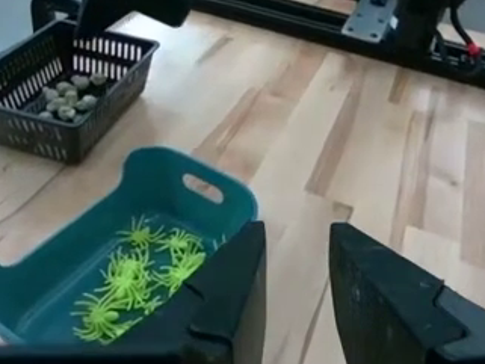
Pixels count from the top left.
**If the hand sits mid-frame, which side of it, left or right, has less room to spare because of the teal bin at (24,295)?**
left

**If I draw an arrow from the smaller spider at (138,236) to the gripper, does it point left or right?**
right

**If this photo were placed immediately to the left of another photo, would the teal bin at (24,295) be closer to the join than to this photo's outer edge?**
no

